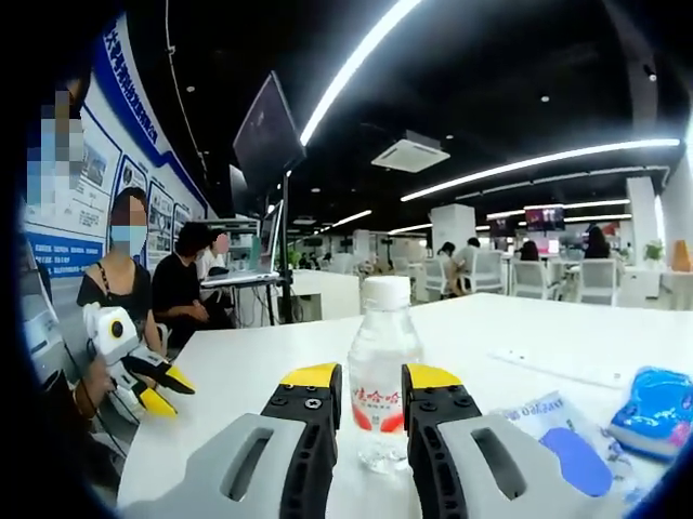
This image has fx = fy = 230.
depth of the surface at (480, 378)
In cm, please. 30.6
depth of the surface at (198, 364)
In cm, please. 33.6
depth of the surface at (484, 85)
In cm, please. 175.6
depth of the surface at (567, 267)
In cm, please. 209.3
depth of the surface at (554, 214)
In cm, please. 233.4
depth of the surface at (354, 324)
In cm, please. 66.8
